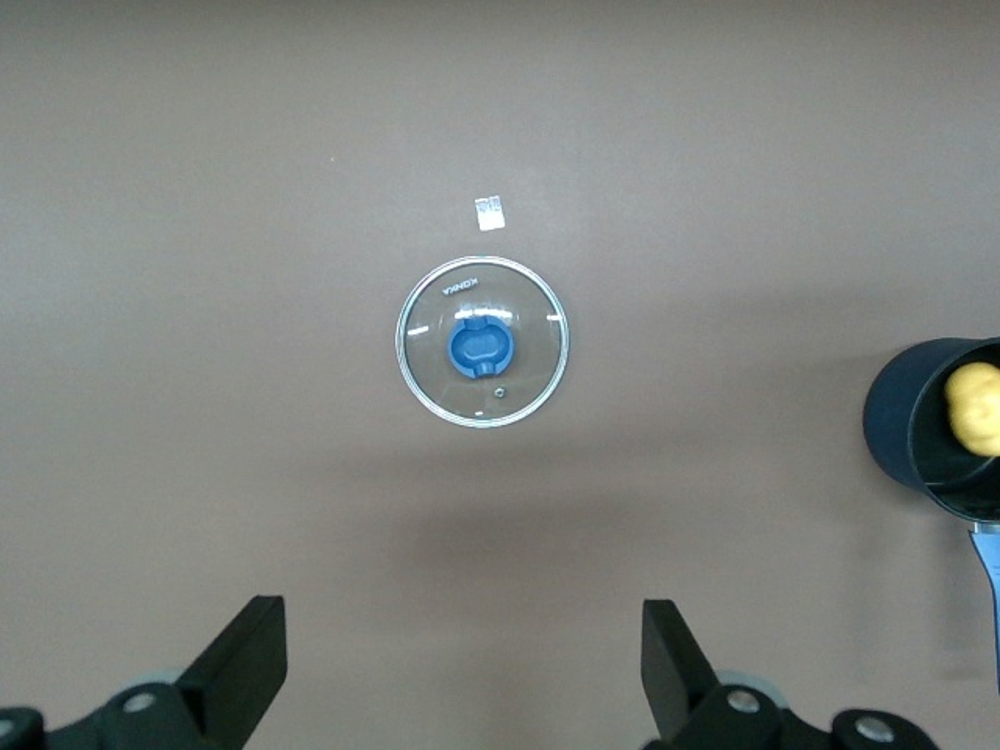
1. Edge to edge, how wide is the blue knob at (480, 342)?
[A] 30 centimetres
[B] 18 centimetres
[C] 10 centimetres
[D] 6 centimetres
[D] 6 centimetres
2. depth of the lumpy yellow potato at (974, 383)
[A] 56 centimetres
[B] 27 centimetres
[A] 56 centimetres
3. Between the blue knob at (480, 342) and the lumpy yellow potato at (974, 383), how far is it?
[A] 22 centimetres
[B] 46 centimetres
[B] 46 centimetres
